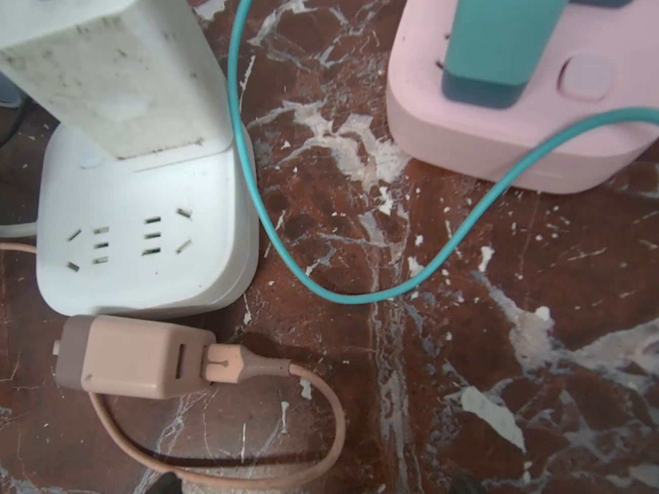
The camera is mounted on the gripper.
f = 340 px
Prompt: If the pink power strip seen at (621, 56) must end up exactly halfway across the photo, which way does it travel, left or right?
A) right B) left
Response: B

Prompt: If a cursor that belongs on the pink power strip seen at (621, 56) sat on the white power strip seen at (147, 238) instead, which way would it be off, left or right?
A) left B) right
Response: A

